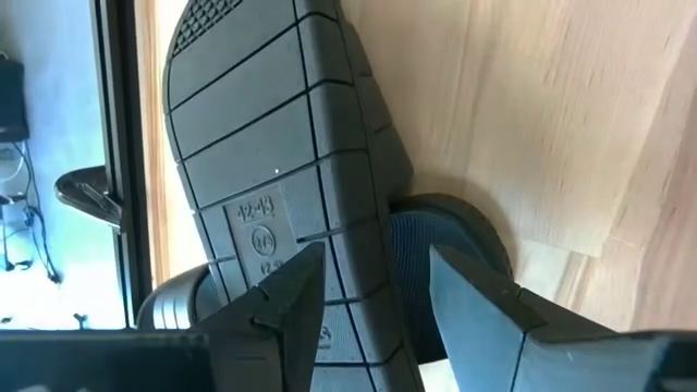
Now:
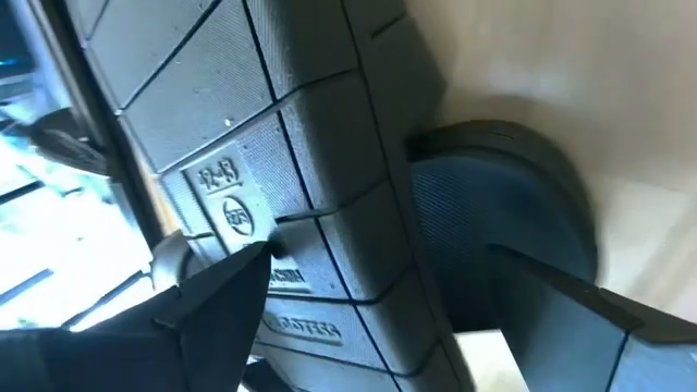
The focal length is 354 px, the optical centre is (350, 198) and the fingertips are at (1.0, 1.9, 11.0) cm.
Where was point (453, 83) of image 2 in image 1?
[416, 169]
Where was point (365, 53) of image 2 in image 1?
[370, 141]
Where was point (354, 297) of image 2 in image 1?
[348, 297]
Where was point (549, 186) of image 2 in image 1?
[473, 234]
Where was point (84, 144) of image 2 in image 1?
[107, 196]
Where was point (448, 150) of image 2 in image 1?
[410, 209]
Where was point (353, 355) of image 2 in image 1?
[338, 355]
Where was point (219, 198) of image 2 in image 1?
[251, 227]
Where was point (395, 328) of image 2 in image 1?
[374, 324]
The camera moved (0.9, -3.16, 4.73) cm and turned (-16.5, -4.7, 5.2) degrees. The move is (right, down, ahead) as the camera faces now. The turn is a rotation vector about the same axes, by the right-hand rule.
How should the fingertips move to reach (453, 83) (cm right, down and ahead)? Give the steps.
Match in image 1: (416, 169)
Lens distortion: small
With the camera's turn undone = (416, 169) rotated by (16.5, 4.7, -5.2) degrees = (445, 51)
Disparity in y = 51 - 83 = -32 px
Pixels from centre = 51 - 198 = -147 px
Depth = (focal length · move down - pixels from centre · move ahead) / disparity = (354 · (-3.16) - (-147) · 4.73) / (-32) = (-1118.64 - (-695.31)) / (-32) = -423.33 / (-32) = 13.2 cm
Right of the camera = (x - centre x) · depth / focal length = (453 - 350) · 13.2 / 354 = 3.8 cm
Down from the camera = (y - centre y) · depth / focal length = (83 - 198) · 13.2 / 354 = -4.3 cm
From the fingertips = (right, down, depth) - fingertips = (3.8, -4.3, 13.2) - (1.0, 1.9, 11.0) = (2.8, -6.2, 2.2) cm
Would the fingertips close on that exact spot? no
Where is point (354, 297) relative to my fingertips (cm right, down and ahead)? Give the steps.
Match in image 1: (348, 297)
Lens distortion: small
With the camera's turn undone = (348, 297) rotated by (16.5, 4.7, -5.2) degrees = (381, 191)
Disparity in y = 191 - 297 = -106 px
Pixels from centre = 191 - 198 = -7 px
Depth = (focal length · move down - pixels from centre · move ahead) / disparity = (354 · (-3.16) - (-7) · 4.73) / (-106) = (-1118.64 - (-33.11)) / (-106) = -1085.53 / (-106) = 10.2 cm
Right of the camera = (x - centre x) · depth / focal length = (354 - 350) · 10.2 / 354 = 0.1 cm
Down from the camera = (y - centre y) · depth / focal length = (297 - 198) · 10.2 / 354 = 2.9 cm
From the fingertips = (right, down, depth) - fingertips = (0.1, 2.9, 10.2) - (1.0, 1.9, 11.0) = (-0.9, 1.0, -0.8) cm
Would the fingertips close on that exact spot? yes
